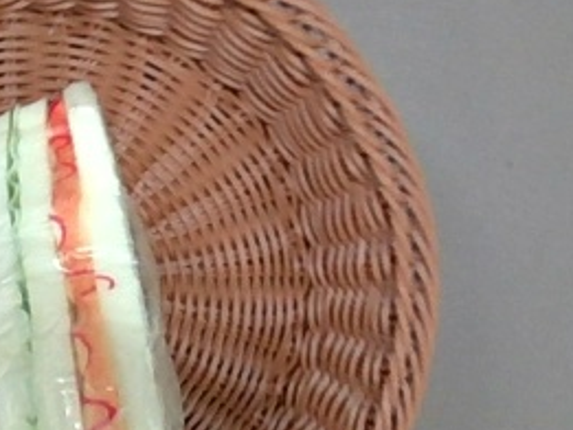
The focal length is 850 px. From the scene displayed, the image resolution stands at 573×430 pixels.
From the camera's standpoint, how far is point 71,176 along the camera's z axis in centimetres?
27.9

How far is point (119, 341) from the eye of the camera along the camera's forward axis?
9.82 inches

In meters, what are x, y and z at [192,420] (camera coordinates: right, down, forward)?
(-0.040, 0.085, 0.350)

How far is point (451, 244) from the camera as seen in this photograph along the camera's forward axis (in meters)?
0.382

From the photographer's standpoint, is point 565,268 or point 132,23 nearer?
point 132,23

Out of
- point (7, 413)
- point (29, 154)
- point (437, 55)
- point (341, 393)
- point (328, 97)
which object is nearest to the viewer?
point (7, 413)

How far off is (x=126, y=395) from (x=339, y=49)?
5.55 inches

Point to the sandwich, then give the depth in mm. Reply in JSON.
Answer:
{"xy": [71, 312], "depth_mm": 253}

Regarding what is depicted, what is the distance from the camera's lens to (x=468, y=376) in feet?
1.285

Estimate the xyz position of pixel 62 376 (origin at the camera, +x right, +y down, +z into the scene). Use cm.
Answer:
(-6.5, 4.7, 24.0)

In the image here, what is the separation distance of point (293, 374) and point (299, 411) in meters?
0.016

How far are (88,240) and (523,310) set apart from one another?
0.210 metres

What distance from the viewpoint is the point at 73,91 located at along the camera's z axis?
30.4 centimetres

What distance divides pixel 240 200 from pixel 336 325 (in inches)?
2.46

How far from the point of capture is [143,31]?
1.087ft

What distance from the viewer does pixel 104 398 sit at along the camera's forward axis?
0.239 meters

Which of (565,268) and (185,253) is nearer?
(185,253)

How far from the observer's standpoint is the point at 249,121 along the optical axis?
1.136ft
